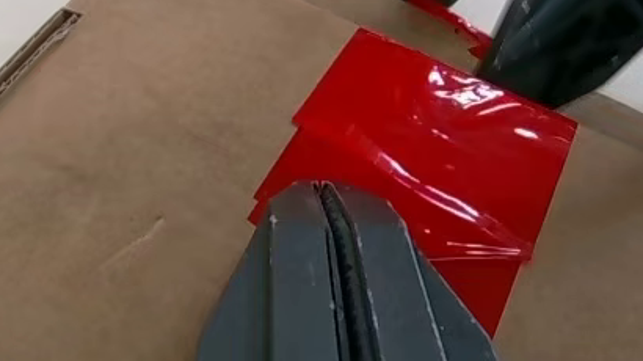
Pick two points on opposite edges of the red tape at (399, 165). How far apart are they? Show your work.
Actual size ~ 4.6 cm
Opposite edges: (293, 116), (539, 230)
Size in pixels = sqrt((539 - 293)**2 + (230 - 116)**2) = 271 px
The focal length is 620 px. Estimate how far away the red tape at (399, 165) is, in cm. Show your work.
Distance = focal length * actual size / size in pixels = 620 * 4.6 / 271 = 10.5 cm
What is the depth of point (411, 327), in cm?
6.2
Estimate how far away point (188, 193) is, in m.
0.10
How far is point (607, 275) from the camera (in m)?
0.10
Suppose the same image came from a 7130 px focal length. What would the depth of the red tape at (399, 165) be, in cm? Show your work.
Distance = focal length * actual size / size in pixels = 7130 * 4.6 / 271 = 121.0 cm
